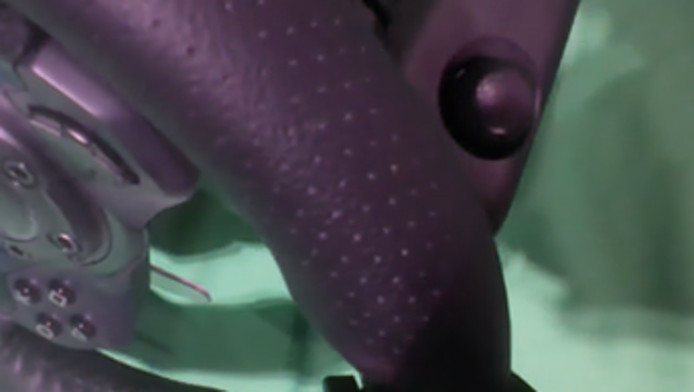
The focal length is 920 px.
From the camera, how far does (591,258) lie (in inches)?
16.45

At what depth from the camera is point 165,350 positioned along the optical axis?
0.416m

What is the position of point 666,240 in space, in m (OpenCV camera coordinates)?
(0.139, 0.019, 0.418)

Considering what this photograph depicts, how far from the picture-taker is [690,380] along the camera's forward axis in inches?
16.98

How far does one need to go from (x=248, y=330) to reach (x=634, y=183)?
0.181 m

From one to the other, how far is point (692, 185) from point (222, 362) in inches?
8.71

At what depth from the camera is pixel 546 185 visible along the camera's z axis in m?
0.410

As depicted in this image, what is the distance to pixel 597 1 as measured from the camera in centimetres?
39.3

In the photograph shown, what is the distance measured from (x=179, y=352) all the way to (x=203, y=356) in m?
0.011

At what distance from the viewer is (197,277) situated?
0.411 m

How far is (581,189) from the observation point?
41.1cm

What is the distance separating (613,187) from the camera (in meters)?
0.411

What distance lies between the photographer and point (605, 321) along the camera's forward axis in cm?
42.4

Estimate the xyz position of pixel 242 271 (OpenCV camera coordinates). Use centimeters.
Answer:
(-4.7, 3.4, 41.0)

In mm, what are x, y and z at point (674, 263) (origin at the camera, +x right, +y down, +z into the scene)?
(144, 29, 420)
